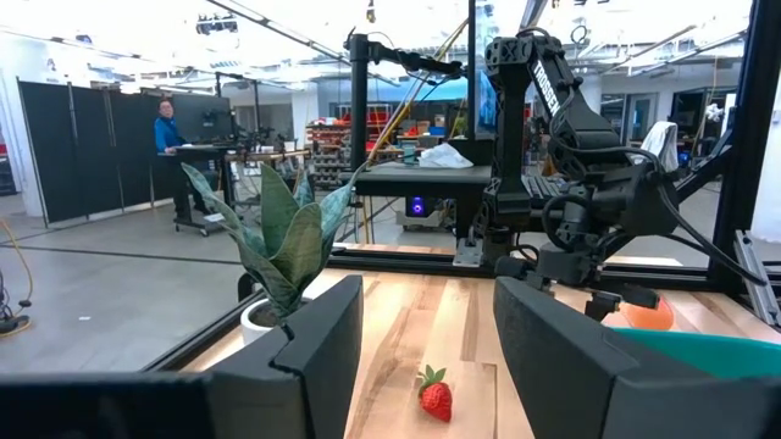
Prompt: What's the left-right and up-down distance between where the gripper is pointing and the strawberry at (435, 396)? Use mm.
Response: right by 25, down by 213

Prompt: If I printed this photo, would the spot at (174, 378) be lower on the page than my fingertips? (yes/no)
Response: yes

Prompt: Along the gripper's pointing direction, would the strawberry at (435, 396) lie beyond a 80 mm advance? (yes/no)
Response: yes

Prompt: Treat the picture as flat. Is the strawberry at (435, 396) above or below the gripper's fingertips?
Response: below

